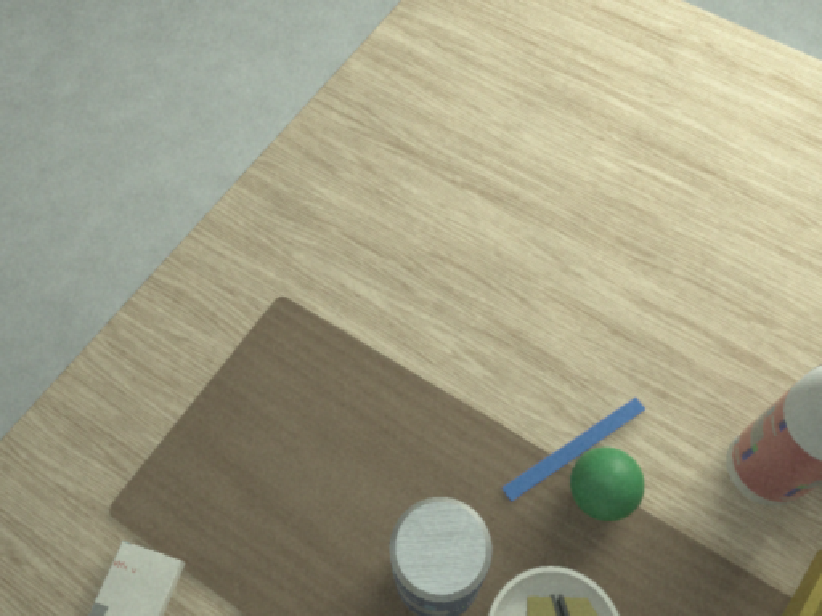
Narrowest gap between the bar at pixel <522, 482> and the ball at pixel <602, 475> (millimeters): 13
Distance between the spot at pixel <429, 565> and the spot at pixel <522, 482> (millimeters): 164
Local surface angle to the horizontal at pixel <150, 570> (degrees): 0
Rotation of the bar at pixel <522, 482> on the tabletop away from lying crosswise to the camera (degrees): 33
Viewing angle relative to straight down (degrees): 26
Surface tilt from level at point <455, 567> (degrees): 0
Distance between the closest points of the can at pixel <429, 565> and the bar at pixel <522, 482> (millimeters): 49
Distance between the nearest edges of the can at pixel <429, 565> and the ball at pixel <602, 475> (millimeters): 85
